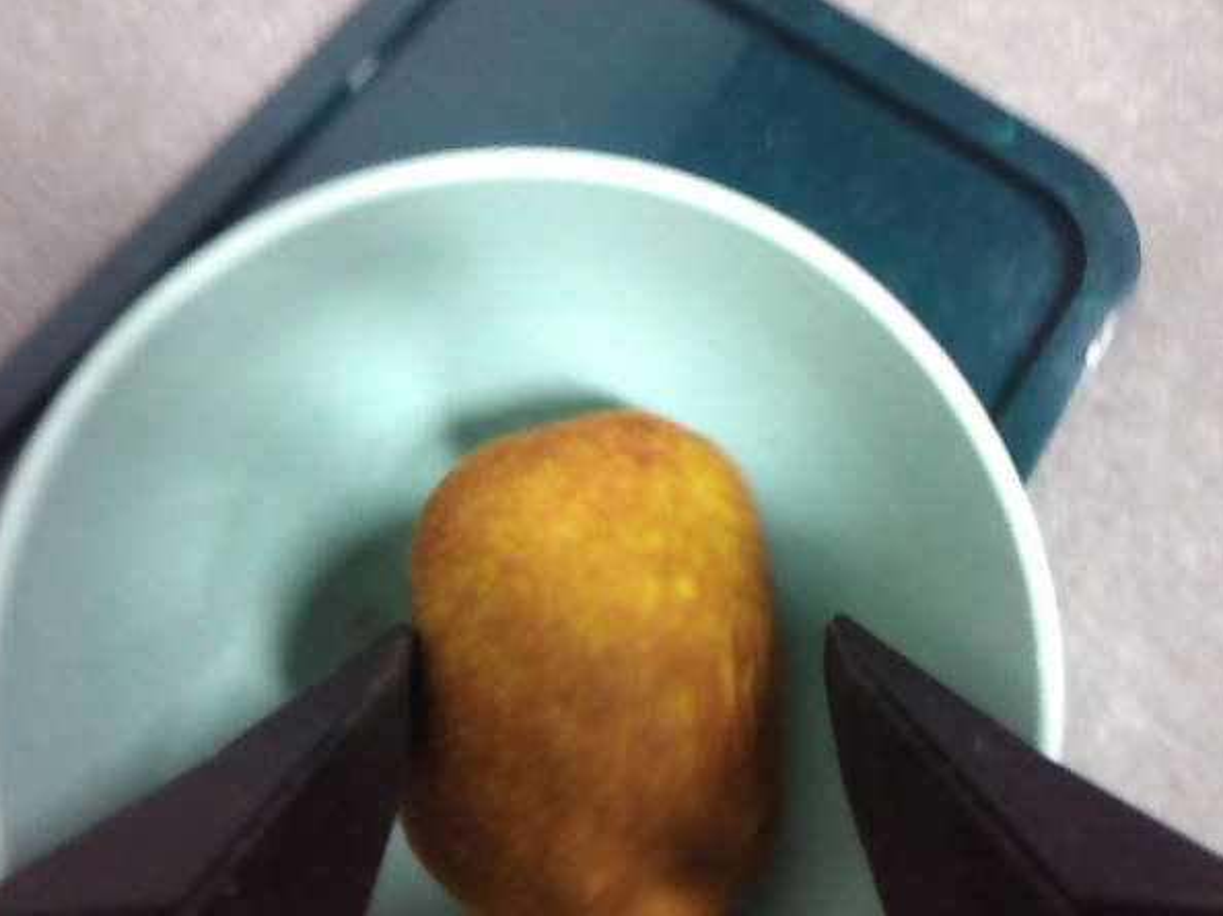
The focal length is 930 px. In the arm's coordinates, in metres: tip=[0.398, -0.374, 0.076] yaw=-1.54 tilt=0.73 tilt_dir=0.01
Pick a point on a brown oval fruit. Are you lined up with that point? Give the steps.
Brown oval fruit: at (598, 762)
Spot straight below the gripper: (632, 647)
Error right in the picture ≈ -0.004 m
Error up in the picture ≈ -0.015 m
Picture right, in the arm's axes = (cos(yaw), sin(yaw)) = (cos(-1.54), sin(-1.54)) = (0.031, -1.000)
Picture up, in the arm's axes = (-sin(yaw), cos(yaw)) = (1.000, 0.031)
Move = error right × picture right + error up × picture up = -0.004 × (0.031, -1.000) + (-0.015) × (1.000, 0.031) = (-0.015, 0.004) m
Goal = tip + move = (0.398, -0.374) + (-0.015, 0.004) = (0.383, -0.370) m
Distance to move = √((-0.015)² + 0.004²) = 0.016 m
Lined up (within 0.02 m)? 0.016 < 0.02, so yes
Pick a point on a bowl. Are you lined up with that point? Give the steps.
Bowl: at (223, 482)
Spot straight below the gripper: (632, 647)
Error right in the picture ≈ -0.060 m
Error up in the picture ≈ 0.026 m
Picture right, in the arm's axes = (cos(yaw), sin(yaw)) = (cos(-1.54), sin(-1.54)) = (0.031, -1.000)
Picture up, in the arm's axes = (-sin(yaw), cos(yaw)) = (1.000, 0.031)
Move = error right × picture right + error up × picture up = -0.060 × (0.031, -1.000) + 0.026 × (1.000, 0.031) = (0.024, 0.061) m
Goal = tip + move = (0.398, -0.374) + (0.024, 0.061) = (0.422, -0.313) m
Distance to move = √(0.024² + 0.061²) = 0.066 m
Lined up (within 0.02 m)? 0.066 ≥ 0.02, so no
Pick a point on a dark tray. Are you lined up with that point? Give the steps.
Dark tray: at (647, 42)
Spot straight below the gripper: (632, 647)
Error right in the picture ≈ 0.005 m
Error up in the picture ≈ 0.132 m
Picture right, in the arm's axes = (cos(yaw), sin(yaw)) = (cos(-1.54), sin(-1.54)) = (0.031, -1.000)
Picture up, in the arm's axes = (-sin(yaw), cos(yaw)) = (1.000, 0.031)
Move = error right × picture right + error up × picture up = 0.005 × (0.031, -1.000) + 0.132 × (1.000, 0.031) = (0.132, -0.001) m
Goal = tip + move = (0.398, -0.374) + (0.132, -0.001) = (0.530, -0.375) m
Distance to move = √(0.132² + (-0.001)²) = 0.132 m
Lined up (within 0.02 m)? 0.132 ≥ 0.02, so no
